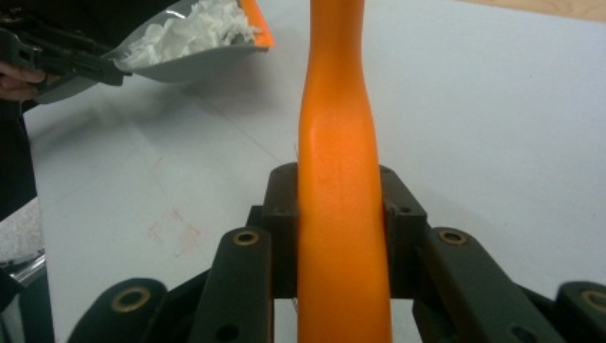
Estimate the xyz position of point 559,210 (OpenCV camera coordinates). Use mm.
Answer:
(155, 24, 186)

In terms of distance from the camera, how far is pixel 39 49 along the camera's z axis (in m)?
0.272

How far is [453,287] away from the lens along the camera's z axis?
2.21 inches

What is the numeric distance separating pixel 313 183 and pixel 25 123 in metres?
0.523

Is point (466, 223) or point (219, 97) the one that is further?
point (219, 97)

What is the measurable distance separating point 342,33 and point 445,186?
15.8 centimetres

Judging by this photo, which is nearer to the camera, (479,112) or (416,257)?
(416,257)

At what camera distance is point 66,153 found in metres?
0.356

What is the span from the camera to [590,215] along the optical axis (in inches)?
7.09

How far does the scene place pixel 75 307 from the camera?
0.719ft

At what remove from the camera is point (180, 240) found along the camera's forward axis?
236 mm

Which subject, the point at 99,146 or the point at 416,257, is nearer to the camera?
the point at 416,257

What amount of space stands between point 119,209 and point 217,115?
0.435ft

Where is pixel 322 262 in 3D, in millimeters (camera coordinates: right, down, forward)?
(5, 22, 74)

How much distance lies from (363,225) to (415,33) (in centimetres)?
33.8

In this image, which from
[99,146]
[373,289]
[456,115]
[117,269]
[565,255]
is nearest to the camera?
[373,289]

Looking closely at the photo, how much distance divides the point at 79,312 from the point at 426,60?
1.191 feet

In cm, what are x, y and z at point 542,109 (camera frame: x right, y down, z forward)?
(18.5, -4.8, 23.8)

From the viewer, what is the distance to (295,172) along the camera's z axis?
0.102 m

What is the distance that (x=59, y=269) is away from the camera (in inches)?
9.68

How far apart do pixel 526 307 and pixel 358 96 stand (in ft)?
0.213

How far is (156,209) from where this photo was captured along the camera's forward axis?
26.4cm

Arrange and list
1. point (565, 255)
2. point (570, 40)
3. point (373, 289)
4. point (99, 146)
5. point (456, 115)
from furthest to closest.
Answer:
1. point (99, 146)
2. point (570, 40)
3. point (456, 115)
4. point (565, 255)
5. point (373, 289)
